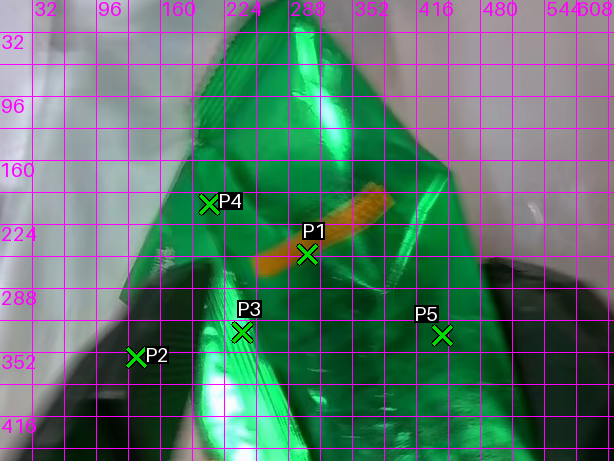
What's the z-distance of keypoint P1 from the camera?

0.104 meters.

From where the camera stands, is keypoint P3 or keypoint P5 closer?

Keypoint P5.

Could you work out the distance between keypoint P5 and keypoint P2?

0.059 meters.

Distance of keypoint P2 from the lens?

0.066 meters.

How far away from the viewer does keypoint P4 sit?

0.114 meters.

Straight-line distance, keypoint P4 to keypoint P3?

0.035 meters.

